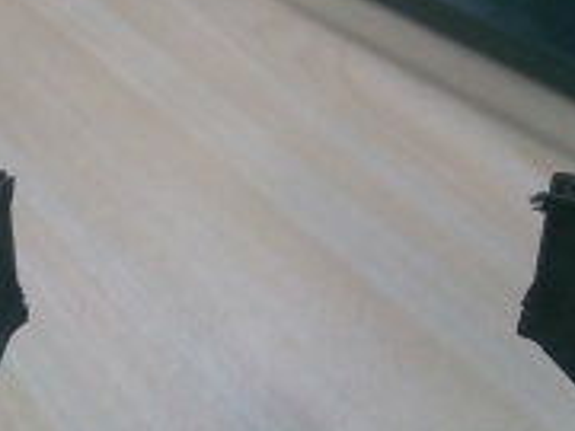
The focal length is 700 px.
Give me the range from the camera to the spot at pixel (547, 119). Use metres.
0.223 m
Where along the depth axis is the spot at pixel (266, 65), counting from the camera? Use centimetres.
23.6 cm
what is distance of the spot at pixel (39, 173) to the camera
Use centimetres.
20.0 cm
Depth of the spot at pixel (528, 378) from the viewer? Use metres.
0.167 m
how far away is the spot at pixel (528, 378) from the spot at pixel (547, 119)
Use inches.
3.6 in
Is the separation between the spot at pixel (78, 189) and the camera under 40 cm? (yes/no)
yes
